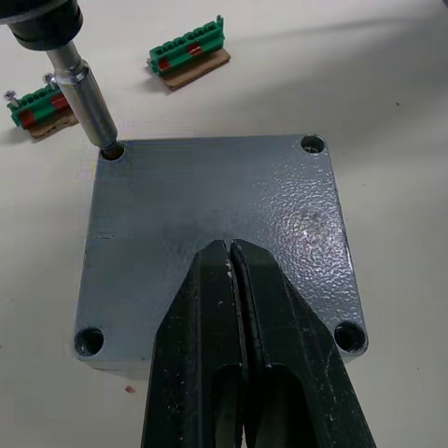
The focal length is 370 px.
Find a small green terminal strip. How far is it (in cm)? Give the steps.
Location: (173, 55)
Opposite edges: (150, 67), (222, 30)
Apparent size = √((222 - 150)² + (67 - 30)²) = 81 px
Actual size ≈ 4.4 cm
Distance from the camera = focal length · actual size / apparent size = 370 · 4.4 / 81 = 20.1 cm
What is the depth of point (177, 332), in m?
0.065
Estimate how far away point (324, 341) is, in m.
0.062
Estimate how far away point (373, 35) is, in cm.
20.9
